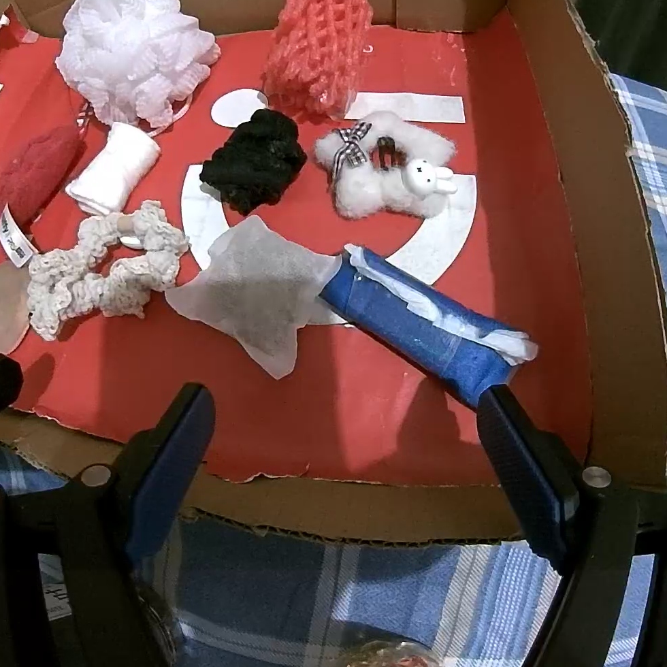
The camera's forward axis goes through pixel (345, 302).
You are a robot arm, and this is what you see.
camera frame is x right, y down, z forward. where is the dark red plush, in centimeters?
(-16.8, -5.4, 17.6)
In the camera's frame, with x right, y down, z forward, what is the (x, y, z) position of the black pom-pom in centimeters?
(-3.3, -5.0, 16.4)
